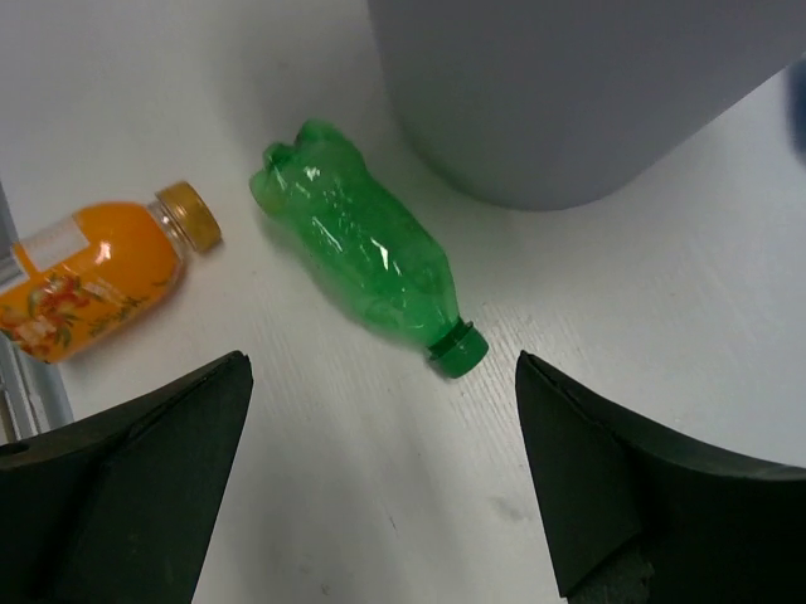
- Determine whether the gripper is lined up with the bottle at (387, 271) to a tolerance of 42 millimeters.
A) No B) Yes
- A) No
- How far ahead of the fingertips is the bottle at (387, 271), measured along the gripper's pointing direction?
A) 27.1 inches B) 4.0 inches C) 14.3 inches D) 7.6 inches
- B) 4.0 inches
